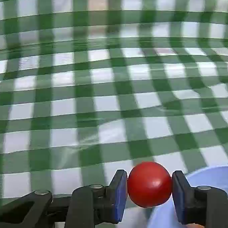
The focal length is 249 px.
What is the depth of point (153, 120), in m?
0.341
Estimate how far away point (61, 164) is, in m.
0.275
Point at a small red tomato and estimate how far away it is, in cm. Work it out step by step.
Location: (149, 185)
Endpoints: (149, 161), (149, 207)
Span in pixels = 207 - 161 = 46 px
Real span: about 2.9 cm
Depth = focal length * real span / span in pixels = 249 * 2.9 / 46 = 15.7 cm
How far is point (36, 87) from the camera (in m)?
0.355
